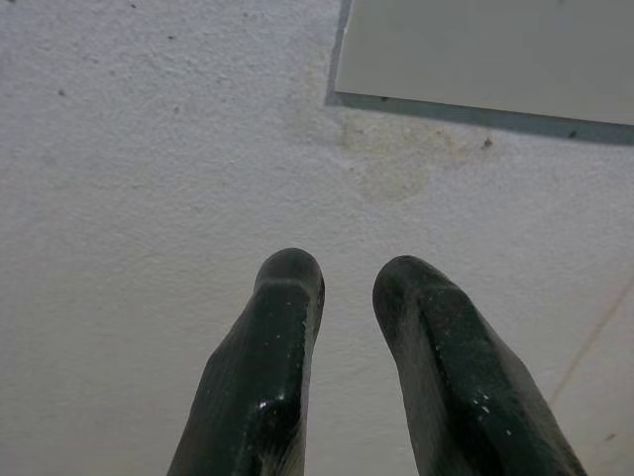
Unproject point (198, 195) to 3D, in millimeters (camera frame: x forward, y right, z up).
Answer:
(242, -73, 25)

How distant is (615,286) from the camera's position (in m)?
0.35

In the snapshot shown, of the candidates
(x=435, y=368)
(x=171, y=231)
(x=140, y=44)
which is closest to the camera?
(x=435, y=368)

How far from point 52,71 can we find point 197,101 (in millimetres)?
68

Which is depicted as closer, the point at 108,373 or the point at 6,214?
the point at 6,214

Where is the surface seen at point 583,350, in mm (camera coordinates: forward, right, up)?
(397, 261, -112)

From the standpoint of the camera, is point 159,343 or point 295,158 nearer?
point 295,158

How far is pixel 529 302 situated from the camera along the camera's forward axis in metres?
0.35

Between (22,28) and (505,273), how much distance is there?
0.34 metres

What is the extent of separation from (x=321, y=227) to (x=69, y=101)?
15.6 centimetres

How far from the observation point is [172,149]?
0.733 ft

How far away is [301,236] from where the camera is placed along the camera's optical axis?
0.887 ft

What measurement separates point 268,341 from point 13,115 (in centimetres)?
21.5

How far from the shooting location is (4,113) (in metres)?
0.20

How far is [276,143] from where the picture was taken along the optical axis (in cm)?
23.0

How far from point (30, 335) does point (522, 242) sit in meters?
0.37

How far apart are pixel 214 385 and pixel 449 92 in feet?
0.68

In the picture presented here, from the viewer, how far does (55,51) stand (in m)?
0.19

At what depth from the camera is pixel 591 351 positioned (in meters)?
0.40

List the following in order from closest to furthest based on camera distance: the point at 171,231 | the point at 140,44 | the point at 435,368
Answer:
the point at 435,368
the point at 140,44
the point at 171,231

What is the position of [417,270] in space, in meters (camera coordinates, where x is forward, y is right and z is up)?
(0.089, 0.021, -0.007)

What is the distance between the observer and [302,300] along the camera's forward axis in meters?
0.07

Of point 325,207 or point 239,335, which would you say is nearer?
point 239,335
